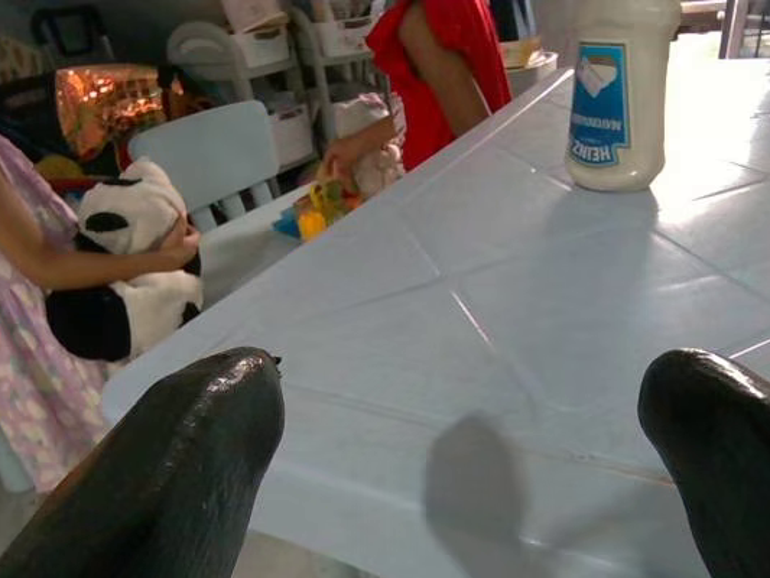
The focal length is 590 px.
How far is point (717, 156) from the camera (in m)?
0.397
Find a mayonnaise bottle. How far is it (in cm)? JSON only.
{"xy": [626, 35], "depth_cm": 31.1}
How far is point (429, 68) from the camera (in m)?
0.814
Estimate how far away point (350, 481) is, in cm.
17.2
